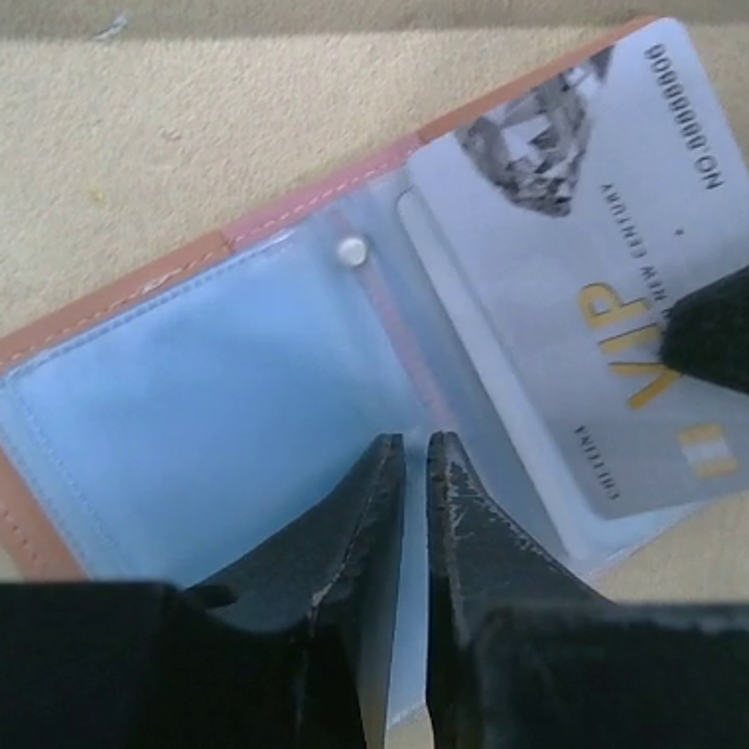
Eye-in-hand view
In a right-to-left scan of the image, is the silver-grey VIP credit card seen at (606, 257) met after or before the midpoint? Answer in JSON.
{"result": "before"}
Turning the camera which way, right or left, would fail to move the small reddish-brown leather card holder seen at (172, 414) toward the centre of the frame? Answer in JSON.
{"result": "right"}
